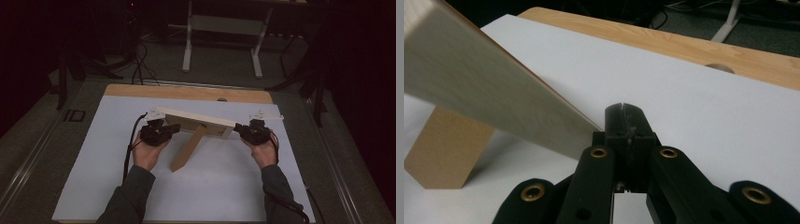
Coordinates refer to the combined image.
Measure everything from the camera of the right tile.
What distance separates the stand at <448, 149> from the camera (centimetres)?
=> I'd estimate 19.2 centimetres.
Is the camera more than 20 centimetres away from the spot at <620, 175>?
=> no
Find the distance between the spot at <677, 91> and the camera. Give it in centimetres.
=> I'd estimate 27.3 centimetres.
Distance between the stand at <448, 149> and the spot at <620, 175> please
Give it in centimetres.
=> Best guess: 18.9 centimetres.
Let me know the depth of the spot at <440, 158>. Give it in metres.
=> Looks like 0.200 metres.
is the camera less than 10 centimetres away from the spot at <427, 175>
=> no
